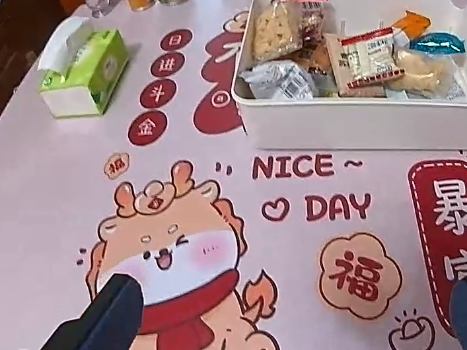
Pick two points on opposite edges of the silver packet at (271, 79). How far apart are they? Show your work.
Real span ≈ 7.8 cm
Endpoints: (243, 78), (312, 81)
Span in the image = √((312 - 243)² + (81 - 78)²) = 69 px
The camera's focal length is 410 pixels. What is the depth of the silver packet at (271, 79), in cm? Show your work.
Depth = focal length × real span / span in the image = 410 × 7.8 / 69 = 46.3 cm
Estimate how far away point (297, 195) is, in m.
0.44
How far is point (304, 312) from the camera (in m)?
0.36
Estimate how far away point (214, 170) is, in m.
0.47
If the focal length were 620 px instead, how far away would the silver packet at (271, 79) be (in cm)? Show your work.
Depth = focal length × real span / span in the image = 620 × 7.8 / 69 = 70.1 cm
